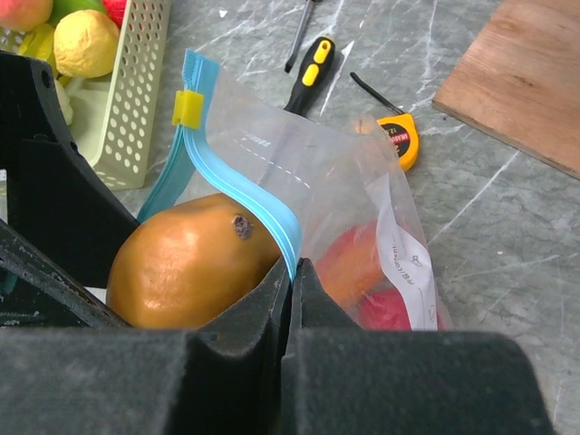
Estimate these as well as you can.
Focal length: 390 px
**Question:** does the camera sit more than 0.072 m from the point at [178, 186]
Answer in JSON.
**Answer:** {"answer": true}

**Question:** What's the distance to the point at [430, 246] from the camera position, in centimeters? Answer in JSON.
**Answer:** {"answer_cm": 35.5}

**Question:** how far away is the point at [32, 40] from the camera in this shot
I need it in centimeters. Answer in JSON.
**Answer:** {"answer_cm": 49.9}

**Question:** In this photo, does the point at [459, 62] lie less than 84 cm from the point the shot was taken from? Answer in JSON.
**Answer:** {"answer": true}

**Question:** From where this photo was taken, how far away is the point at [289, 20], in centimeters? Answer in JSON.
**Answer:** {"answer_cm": 47.2}

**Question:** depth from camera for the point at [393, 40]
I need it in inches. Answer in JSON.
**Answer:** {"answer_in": 16.8}

